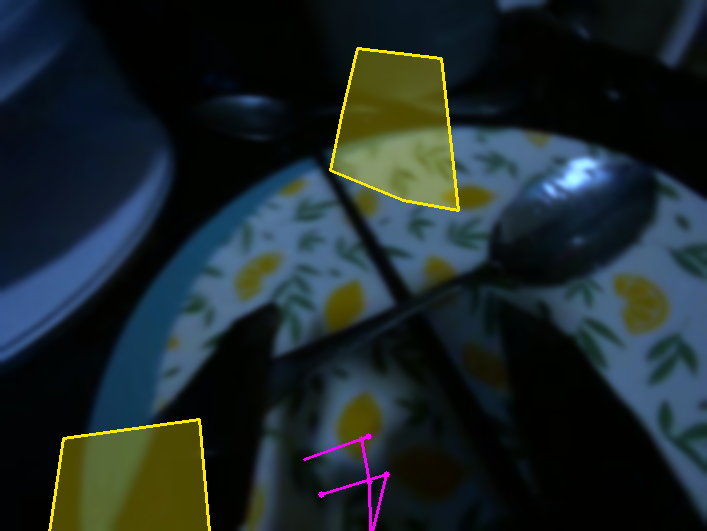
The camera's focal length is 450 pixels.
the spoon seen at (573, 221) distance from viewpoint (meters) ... 0.15
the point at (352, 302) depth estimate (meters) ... 0.18
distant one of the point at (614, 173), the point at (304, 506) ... point at (614, 173)
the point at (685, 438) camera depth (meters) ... 0.13
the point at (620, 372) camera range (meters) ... 0.14
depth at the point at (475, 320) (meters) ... 0.16
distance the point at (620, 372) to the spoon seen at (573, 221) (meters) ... 0.05
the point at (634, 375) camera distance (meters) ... 0.14
